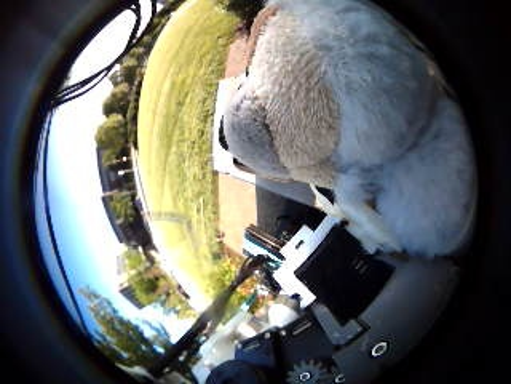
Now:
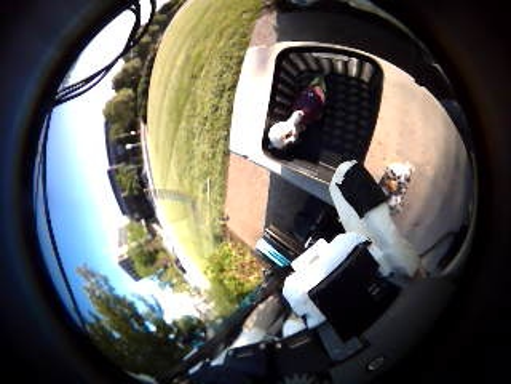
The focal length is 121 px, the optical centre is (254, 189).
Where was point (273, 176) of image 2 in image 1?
[259, 189]
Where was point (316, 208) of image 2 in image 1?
[295, 210]
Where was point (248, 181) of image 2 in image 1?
[237, 196]
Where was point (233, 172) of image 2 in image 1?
[223, 189]
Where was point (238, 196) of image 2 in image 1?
[230, 211]
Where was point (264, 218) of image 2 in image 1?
hidden
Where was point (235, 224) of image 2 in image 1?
[231, 240]
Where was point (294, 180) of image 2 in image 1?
[266, 186]
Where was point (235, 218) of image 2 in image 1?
[230, 233]
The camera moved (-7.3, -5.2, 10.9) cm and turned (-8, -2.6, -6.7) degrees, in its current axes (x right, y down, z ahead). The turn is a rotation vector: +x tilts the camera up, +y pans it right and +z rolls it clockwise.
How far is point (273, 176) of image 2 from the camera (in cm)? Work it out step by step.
Match in image 1: (259, 189)
Lens distortion: small
Without the rotation = (259, 189) rotated by (8, 2.6, 6.7) degrees = (266, 173)
Shift in x = 266 - 273 = -7 px, too small to triangulate
Depth by eye ≈ 119.7 cm
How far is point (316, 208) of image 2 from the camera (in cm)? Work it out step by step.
Match in image 1: (295, 210)
Lens distortion: too large to triangulate
Depth by eye ≈ 65.7 cm
